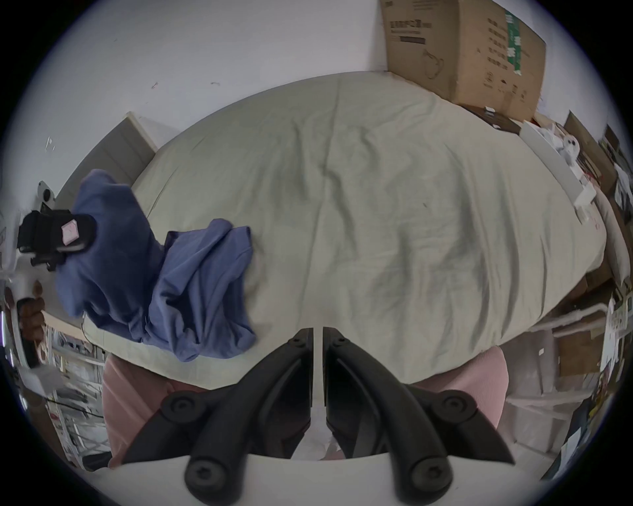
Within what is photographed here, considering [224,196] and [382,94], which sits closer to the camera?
[224,196]

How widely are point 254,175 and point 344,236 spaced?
20.7 centimetres

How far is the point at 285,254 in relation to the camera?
213 millimetres

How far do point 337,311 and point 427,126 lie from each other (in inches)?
16.02

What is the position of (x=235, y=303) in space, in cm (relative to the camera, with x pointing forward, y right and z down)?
(19.3, -9.1, 5.6)

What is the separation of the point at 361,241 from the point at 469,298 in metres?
0.134

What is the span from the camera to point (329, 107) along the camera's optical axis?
396 mm

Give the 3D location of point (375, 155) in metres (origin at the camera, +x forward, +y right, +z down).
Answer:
(0.264, 0.094, -0.155)

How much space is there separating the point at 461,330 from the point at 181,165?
2.405 feet

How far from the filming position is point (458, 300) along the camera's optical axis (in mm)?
149

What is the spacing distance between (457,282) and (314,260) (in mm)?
156

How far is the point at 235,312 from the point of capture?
0.188 meters

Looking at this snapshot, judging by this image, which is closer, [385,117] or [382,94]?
[385,117]

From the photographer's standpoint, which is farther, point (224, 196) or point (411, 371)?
point (224, 196)

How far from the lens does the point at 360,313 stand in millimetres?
168

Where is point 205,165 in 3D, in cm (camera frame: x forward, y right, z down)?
(38.5, -27.9, -22.2)

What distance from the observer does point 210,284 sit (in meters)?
0.202

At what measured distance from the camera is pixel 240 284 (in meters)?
0.205

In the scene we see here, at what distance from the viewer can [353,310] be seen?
170 mm

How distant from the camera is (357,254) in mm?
195

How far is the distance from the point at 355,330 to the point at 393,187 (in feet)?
0.611

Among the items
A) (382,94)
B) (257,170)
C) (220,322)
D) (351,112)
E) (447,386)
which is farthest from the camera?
(382,94)

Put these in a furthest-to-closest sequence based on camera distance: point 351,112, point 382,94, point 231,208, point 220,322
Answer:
1. point 382,94
2. point 351,112
3. point 231,208
4. point 220,322
